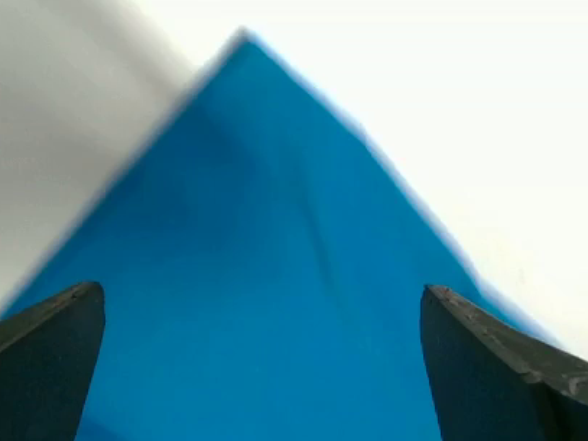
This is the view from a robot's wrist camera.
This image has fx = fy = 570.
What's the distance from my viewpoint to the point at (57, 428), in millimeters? 119 millimetres
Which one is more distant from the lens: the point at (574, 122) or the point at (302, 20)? The point at (574, 122)
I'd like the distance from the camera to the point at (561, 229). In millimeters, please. 301 millimetres
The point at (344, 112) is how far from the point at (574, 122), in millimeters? 117 millimetres
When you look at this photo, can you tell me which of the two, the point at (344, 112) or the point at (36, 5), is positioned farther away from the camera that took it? The point at (344, 112)
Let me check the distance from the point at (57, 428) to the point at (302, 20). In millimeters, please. 164 millimetres
